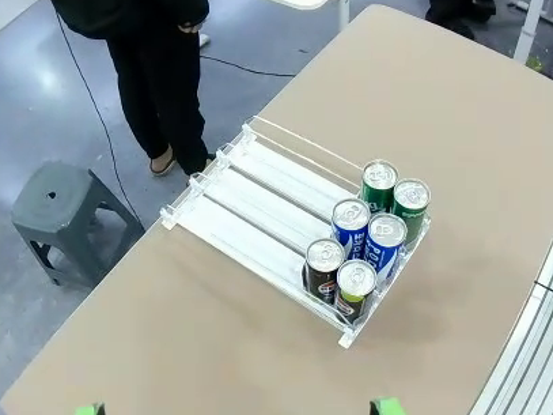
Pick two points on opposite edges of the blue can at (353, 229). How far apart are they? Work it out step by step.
Real span ≈ 4.5 cm
Opposite edges: (333, 229), (367, 229)
Span in pixels = 367 - 333 = 34 px
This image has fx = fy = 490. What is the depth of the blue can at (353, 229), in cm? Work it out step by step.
Distance from the camera = focal length × real span / span in pixels = 490 × 4.5 / 34 = 64.9 cm
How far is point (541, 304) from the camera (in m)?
0.81
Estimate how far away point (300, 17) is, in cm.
238.9
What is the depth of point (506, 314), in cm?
68.4
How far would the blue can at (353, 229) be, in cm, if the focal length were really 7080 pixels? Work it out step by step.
Distance from the camera = focal length × real span / span in pixels = 7080 × 4.5 / 34 = 937.1 cm
